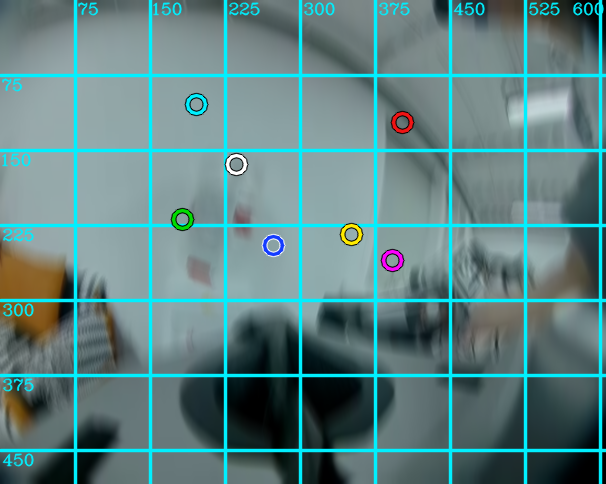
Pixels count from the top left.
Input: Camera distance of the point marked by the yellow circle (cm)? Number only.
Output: 118.7
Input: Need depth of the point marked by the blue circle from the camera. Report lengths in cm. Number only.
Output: 89.6
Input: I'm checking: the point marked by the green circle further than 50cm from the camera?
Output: yes
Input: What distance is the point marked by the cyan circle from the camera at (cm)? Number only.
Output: 62.6
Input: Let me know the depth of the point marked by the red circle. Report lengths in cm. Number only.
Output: 159.4
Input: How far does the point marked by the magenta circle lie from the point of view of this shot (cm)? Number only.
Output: 174.2
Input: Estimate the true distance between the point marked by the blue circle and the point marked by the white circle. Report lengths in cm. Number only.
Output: 48.2
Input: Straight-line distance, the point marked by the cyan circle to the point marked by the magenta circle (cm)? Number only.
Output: 210.0
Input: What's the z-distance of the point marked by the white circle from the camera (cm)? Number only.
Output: 51.5
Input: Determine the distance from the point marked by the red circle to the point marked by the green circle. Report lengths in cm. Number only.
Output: 234.8
